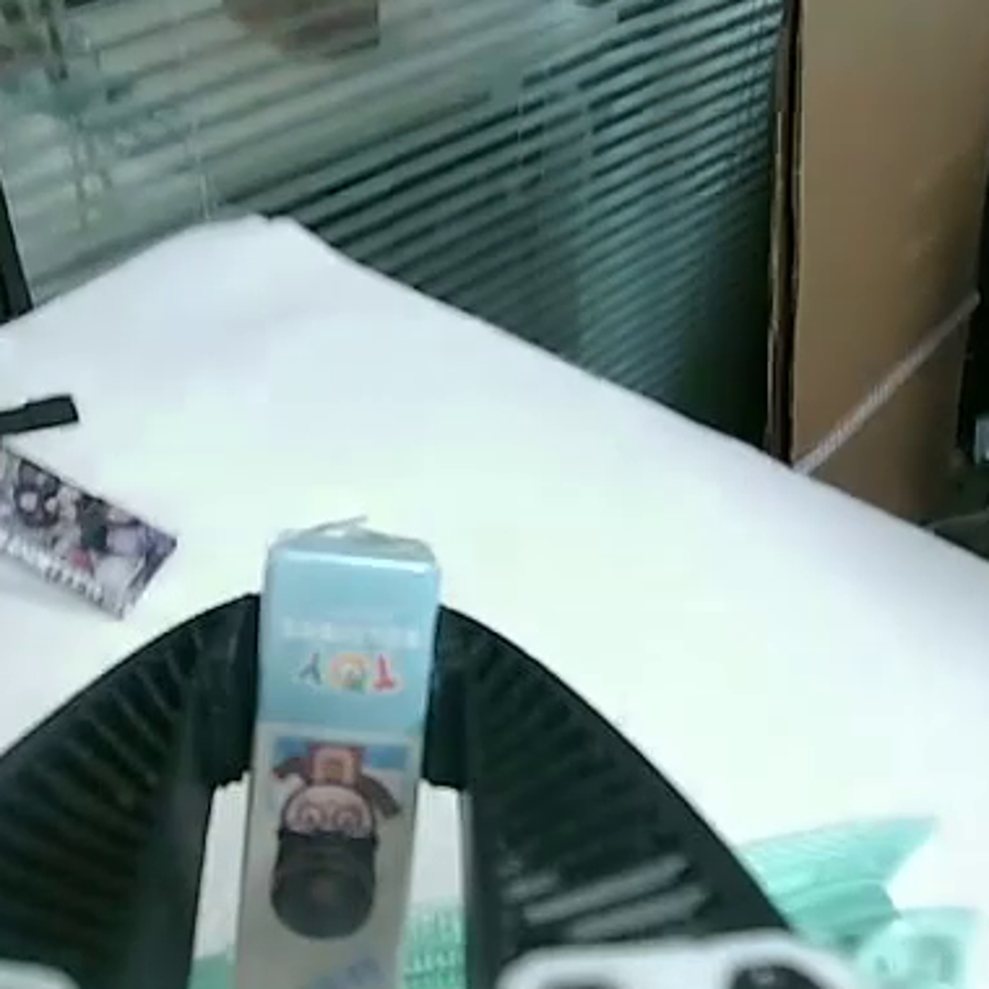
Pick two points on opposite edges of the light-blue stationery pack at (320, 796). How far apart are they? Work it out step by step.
Actual size: about 1.8 cm
Opposite edges: (249, 791), (415, 804)
Size in pixels = sqrt((415 - 249)^2 + (804 - 791)^2) = 167 px
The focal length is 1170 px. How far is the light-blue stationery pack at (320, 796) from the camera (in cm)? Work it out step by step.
Distance from the camera = focal length * actual size / size in pixels = 1170 * 1.8 / 167 = 12.6 cm
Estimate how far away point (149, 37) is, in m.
0.701
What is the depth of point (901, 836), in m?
0.379
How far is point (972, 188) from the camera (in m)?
1.260
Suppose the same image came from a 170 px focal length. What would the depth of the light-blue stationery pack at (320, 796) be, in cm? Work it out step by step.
Distance from the camera = focal length * actual size / size in pixels = 170 * 1.8 / 167 = 1.8 cm
